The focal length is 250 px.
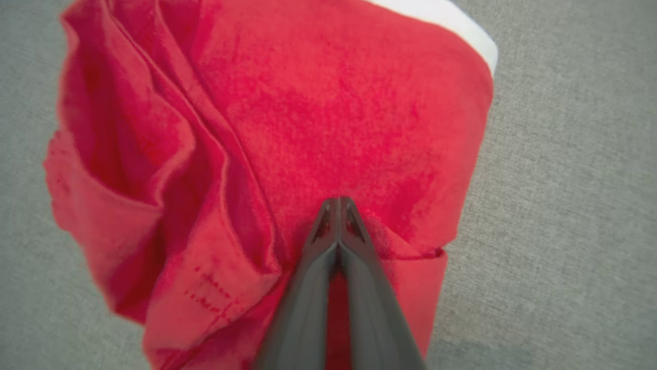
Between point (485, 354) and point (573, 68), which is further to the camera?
point (573, 68)

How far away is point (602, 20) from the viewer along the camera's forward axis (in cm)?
14.5

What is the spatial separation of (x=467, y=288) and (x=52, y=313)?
20.5 centimetres

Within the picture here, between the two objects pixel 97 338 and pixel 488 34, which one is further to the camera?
pixel 488 34

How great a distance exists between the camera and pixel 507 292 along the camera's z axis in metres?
0.112

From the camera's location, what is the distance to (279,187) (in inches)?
4.69

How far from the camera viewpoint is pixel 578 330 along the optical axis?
4.26 inches

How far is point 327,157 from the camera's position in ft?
0.407

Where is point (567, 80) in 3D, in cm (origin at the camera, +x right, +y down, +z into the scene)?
(13.2, -5.7, 13.3)

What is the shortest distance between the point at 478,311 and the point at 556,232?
5.3 cm

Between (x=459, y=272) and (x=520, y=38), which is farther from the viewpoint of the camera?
(x=520, y=38)

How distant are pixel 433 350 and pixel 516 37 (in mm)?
170

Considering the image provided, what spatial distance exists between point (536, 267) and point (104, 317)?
0.678ft

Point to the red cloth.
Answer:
(333, 103)

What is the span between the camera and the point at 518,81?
132 mm

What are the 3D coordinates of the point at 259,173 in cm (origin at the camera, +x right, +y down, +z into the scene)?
(-3.3, -0.5, 12.1)

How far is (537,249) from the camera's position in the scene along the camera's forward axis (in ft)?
0.377

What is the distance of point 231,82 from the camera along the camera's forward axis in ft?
0.421
